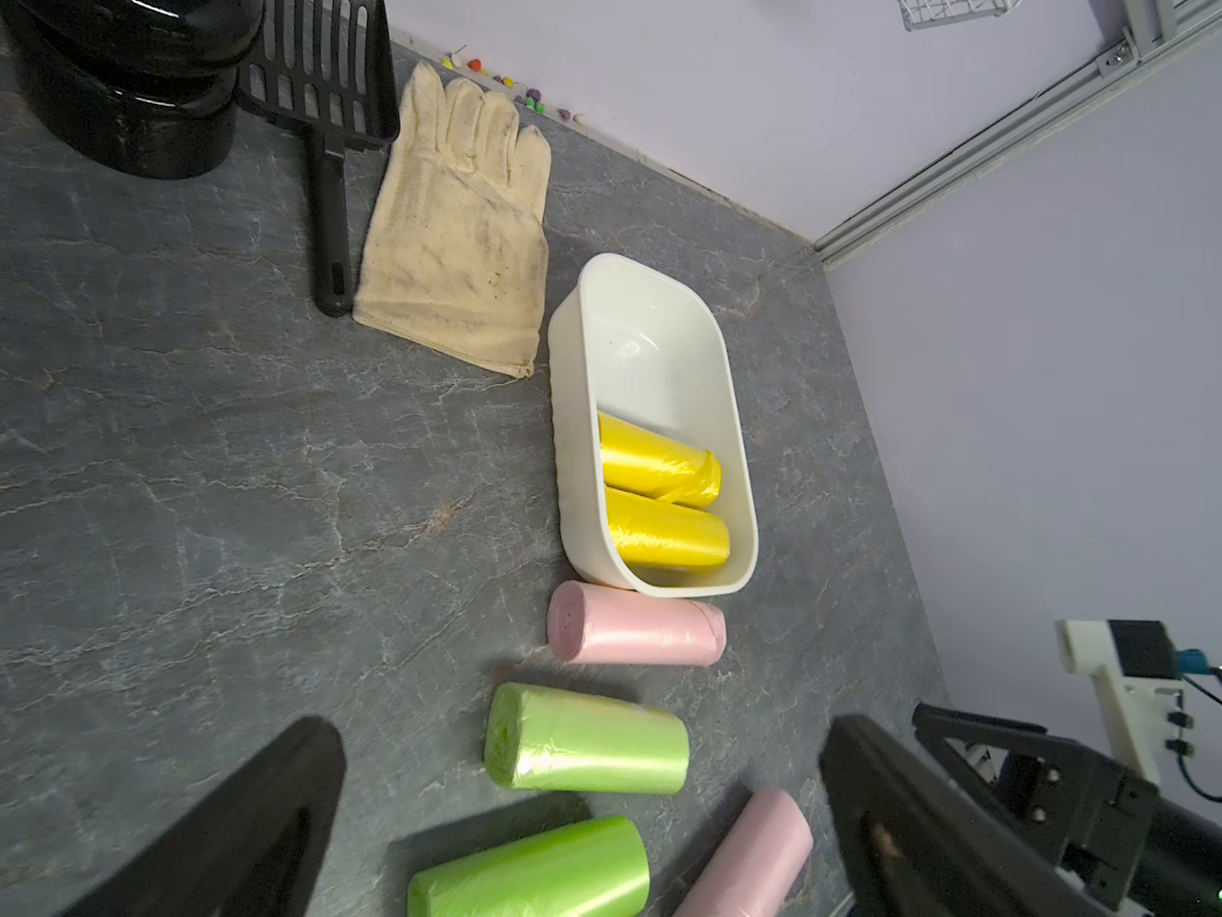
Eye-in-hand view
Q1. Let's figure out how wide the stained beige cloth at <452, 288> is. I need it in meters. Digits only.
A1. 0.133

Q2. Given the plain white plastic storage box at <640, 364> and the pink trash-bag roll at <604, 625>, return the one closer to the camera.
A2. pink trash-bag roll

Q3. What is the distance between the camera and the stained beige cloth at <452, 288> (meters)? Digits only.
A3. 0.375

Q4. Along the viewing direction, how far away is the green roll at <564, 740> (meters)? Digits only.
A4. 0.291

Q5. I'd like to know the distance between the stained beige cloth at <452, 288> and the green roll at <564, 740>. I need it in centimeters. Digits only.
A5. 28.9

